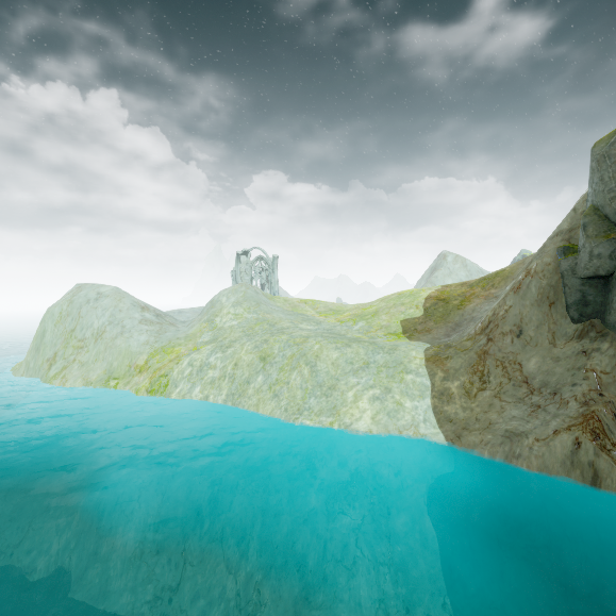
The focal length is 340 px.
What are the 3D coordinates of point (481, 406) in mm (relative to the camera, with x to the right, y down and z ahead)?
(8013, 4602, 15361)

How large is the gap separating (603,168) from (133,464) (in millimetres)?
26440

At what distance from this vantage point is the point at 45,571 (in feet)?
56.6

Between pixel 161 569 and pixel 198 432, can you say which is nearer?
pixel 161 569

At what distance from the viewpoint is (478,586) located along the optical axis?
11000mm

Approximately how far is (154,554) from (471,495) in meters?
13.8

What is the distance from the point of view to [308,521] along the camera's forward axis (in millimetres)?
13429

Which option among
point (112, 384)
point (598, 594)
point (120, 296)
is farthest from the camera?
point (120, 296)

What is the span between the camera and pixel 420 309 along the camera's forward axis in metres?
27.8

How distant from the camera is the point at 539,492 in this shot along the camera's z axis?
458 inches

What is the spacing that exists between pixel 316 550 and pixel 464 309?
1972 centimetres

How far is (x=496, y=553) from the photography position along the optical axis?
37.7 ft

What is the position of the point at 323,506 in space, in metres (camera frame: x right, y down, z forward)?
(0.66, 8.10, 13.60)

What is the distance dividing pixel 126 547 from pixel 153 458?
449 centimetres

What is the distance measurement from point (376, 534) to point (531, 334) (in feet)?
38.9

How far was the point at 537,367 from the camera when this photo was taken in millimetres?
15276

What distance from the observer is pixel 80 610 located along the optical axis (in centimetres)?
1420

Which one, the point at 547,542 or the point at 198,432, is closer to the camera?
the point at 547,542

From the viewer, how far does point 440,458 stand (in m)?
14.2

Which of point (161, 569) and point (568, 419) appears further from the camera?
point (161, 569)

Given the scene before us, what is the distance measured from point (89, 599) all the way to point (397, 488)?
13891mm

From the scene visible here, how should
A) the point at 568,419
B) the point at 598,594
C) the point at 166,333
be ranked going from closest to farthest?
the point at 598,594
the point at 568,419
the point at 166,333

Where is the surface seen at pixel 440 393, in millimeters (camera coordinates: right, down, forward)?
(6664, 4296, 16723)
